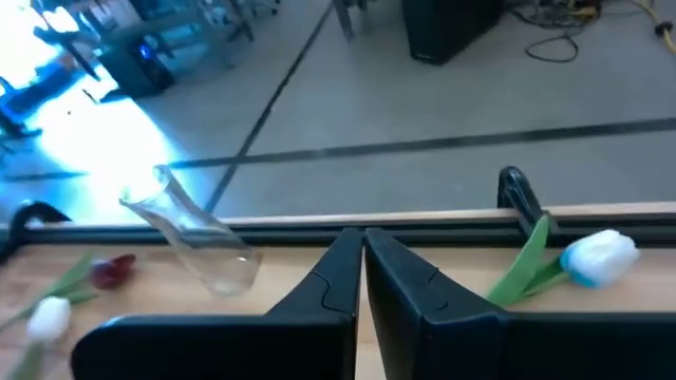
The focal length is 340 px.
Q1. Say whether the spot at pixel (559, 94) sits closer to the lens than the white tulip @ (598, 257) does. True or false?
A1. false

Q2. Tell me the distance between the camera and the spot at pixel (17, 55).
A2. 3.71 meters

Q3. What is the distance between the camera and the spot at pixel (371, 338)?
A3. 0.28 meters

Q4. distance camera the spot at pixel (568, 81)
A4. 1.63 meters

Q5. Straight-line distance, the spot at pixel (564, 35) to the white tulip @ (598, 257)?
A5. 2.17 meters

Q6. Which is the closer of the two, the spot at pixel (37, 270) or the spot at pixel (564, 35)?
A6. the spot at pixel (37, 270)

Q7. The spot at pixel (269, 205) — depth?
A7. 1.69 meters

